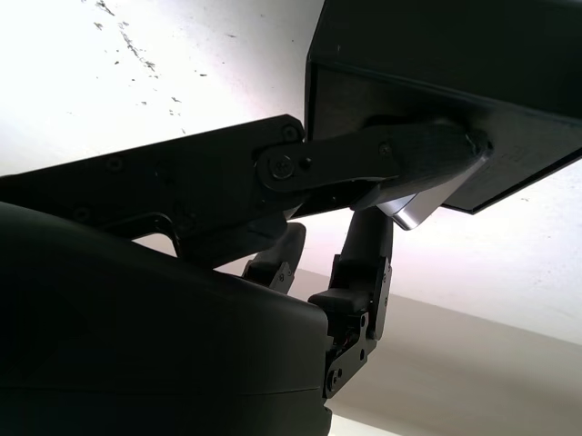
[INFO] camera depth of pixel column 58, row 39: 20.4 cm
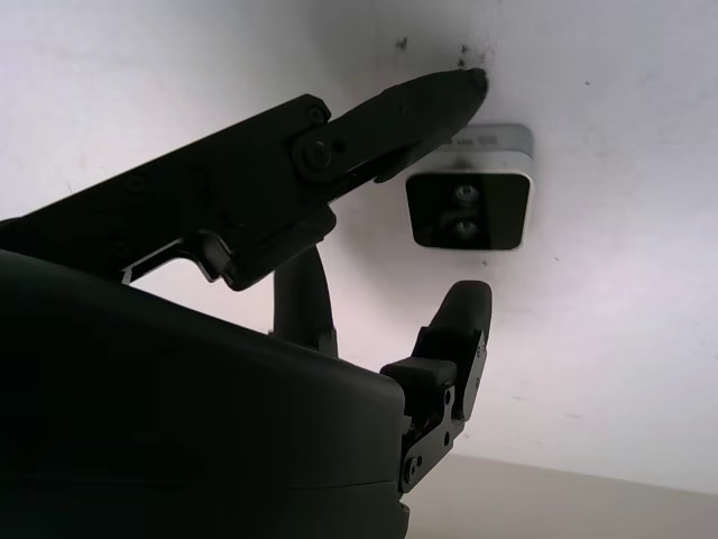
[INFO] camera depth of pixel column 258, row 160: 8.4 cm
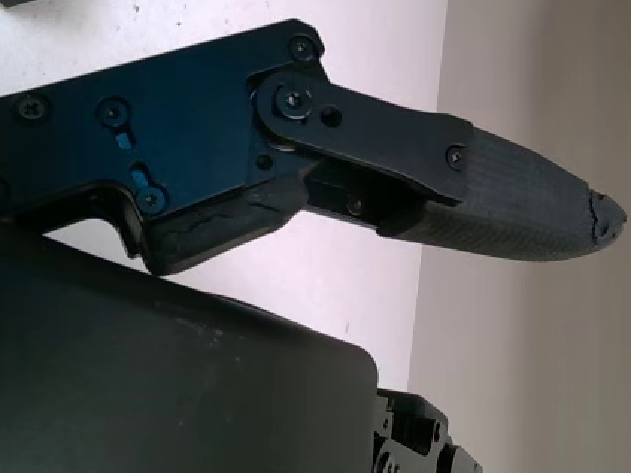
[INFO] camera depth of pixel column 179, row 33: 29.9 cm
